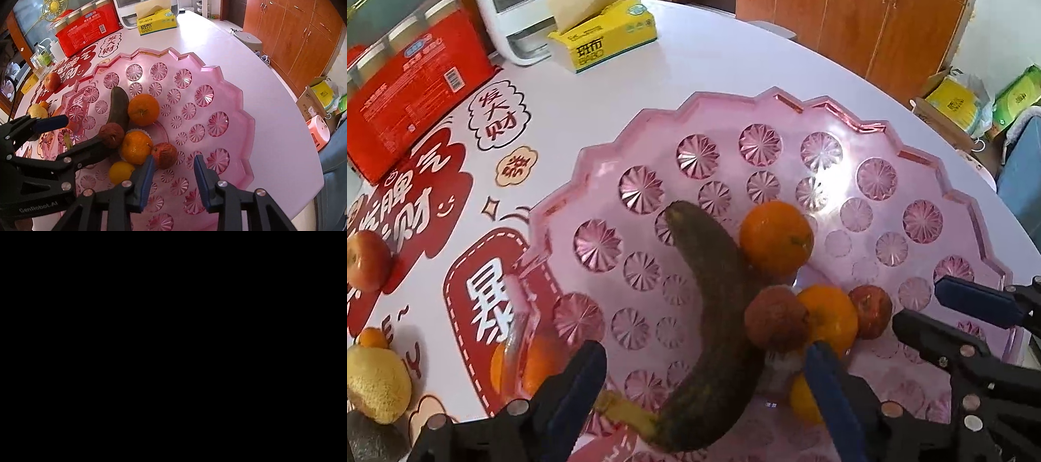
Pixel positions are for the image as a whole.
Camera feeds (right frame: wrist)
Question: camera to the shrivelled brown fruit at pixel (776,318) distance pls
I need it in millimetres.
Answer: Approximately 131 millimetres.

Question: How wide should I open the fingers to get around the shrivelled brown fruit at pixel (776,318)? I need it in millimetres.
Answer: Approximately 29 millimetres.

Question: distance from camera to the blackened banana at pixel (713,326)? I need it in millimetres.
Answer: Approximately 152 millimetres.

